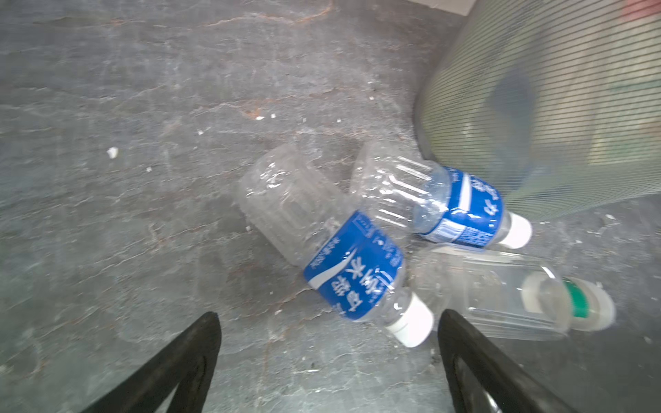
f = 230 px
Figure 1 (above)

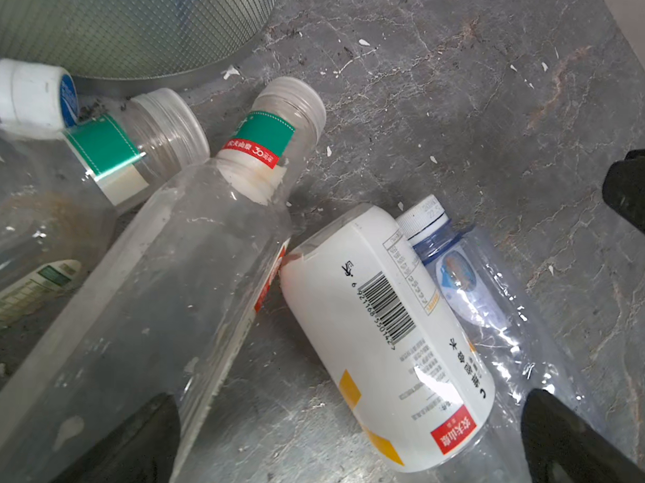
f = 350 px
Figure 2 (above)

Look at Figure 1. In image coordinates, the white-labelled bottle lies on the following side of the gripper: right.
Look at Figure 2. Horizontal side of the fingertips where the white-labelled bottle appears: left
